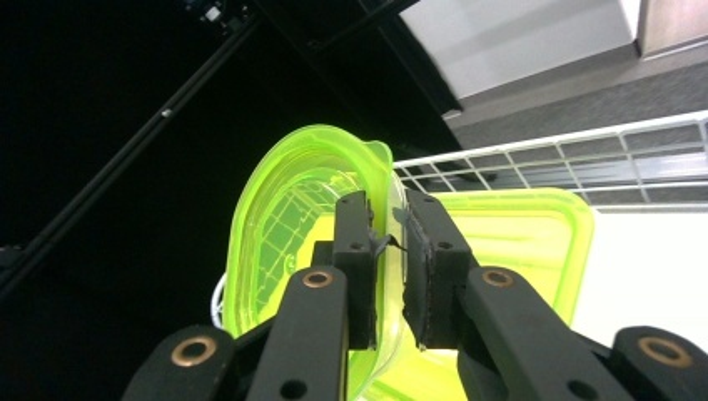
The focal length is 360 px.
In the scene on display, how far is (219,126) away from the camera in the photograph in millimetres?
1140

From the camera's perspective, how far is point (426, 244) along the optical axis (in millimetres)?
83

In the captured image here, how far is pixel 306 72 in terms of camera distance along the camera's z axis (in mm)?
1247

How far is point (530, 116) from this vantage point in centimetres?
152.9

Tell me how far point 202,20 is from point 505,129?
1.24 metres

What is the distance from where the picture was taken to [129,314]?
3.339ft

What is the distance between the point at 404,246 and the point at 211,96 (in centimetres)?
116.6

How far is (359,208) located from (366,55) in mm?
1161

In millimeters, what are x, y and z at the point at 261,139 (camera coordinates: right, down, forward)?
(-310, -204, 1224)

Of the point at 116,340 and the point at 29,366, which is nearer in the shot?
the point at 29,366

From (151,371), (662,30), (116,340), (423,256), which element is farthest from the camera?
(662,30)

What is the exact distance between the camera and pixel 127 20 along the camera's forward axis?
98.6cm

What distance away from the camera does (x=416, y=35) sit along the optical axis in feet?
5.65

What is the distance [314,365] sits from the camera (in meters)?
0.05

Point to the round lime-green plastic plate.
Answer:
[284,251]

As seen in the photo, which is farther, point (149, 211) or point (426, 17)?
point (426, 17)

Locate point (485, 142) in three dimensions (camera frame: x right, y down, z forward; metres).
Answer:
(0.582, -0.252, 1.601)

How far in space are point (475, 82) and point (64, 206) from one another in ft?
5.58
